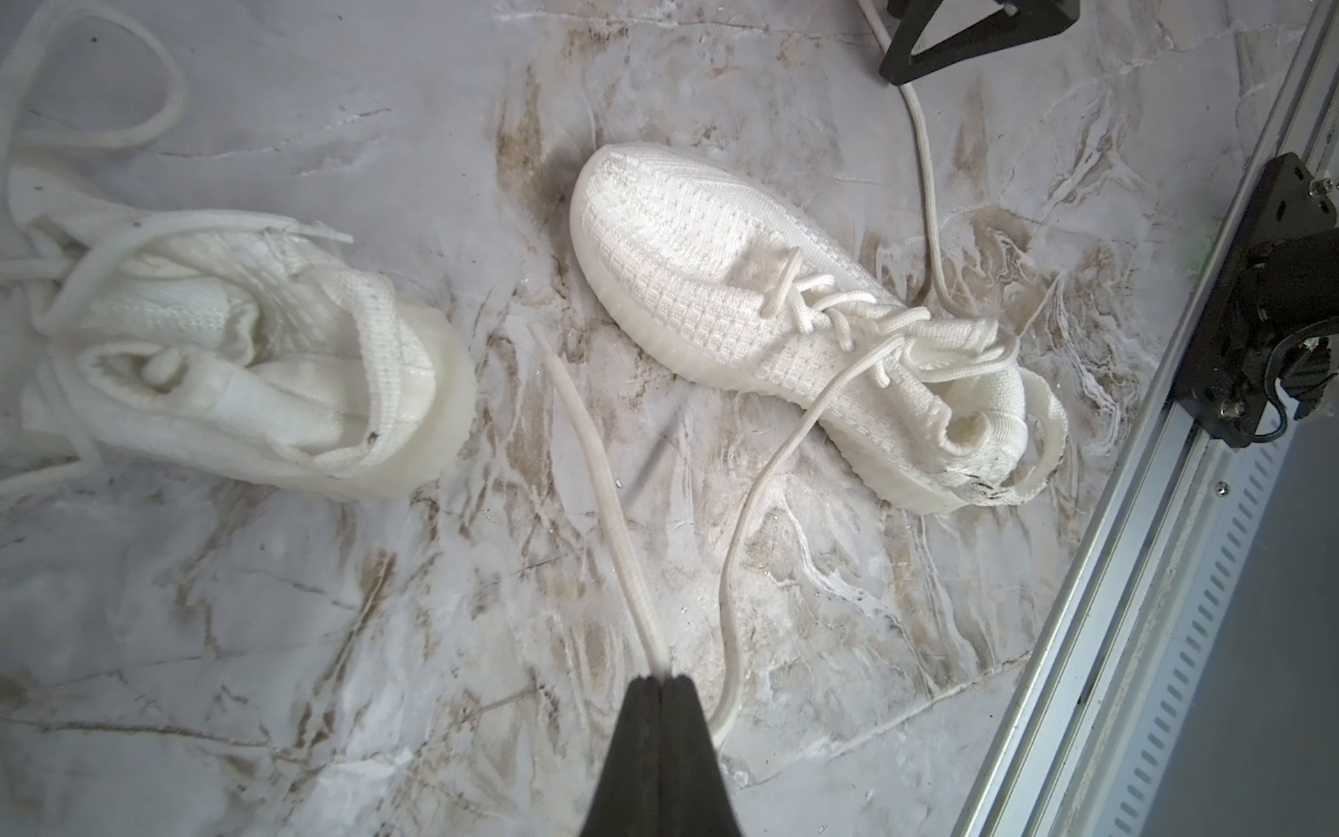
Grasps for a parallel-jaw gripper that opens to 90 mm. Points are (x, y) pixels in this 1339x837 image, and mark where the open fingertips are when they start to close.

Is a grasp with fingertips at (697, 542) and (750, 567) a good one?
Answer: No

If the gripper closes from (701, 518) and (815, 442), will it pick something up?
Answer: No

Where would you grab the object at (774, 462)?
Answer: [[717, 487], [771, 511]]

